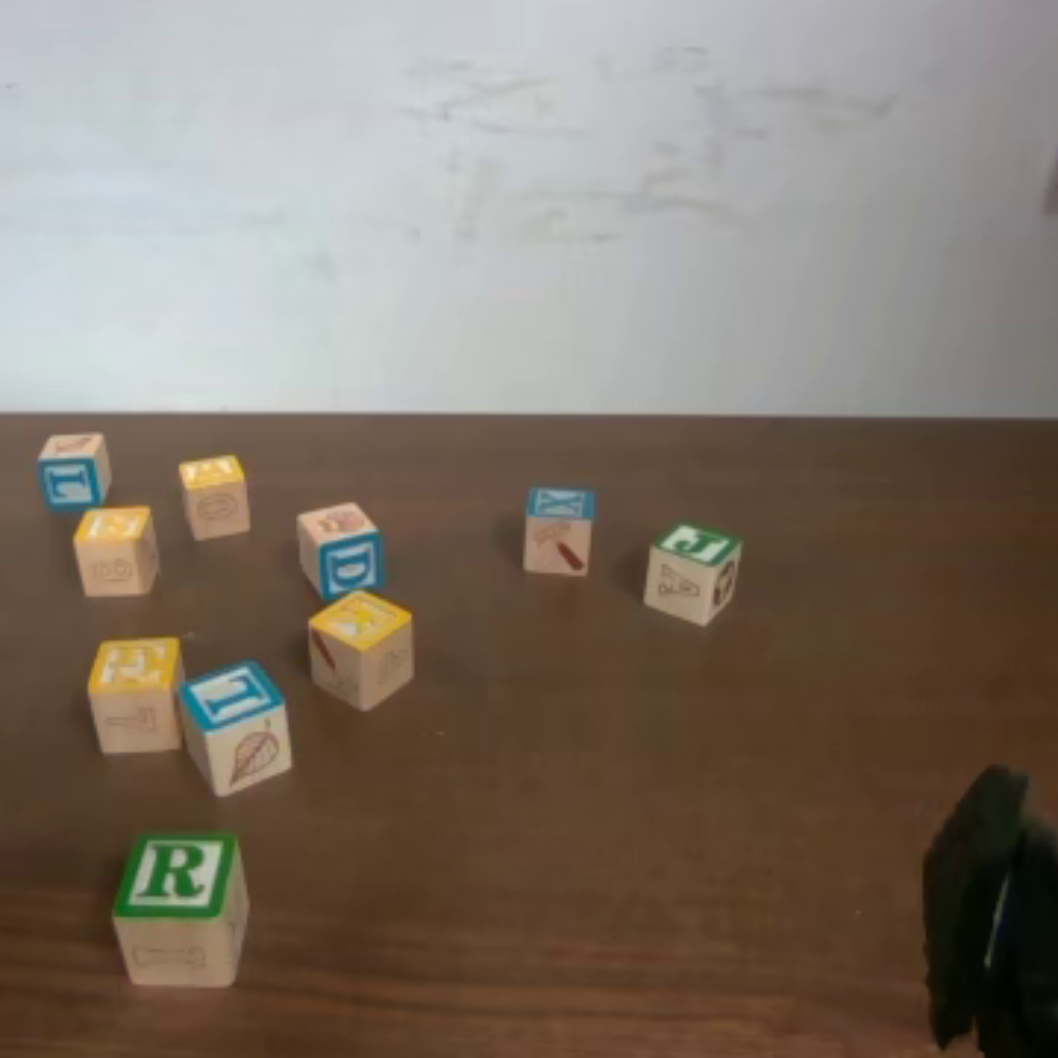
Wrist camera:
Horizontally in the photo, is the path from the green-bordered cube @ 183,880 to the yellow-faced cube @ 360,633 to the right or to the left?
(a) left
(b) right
(b)
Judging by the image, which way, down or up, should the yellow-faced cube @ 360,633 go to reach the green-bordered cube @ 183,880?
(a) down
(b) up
(a)
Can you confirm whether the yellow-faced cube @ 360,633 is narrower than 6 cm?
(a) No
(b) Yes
(b)
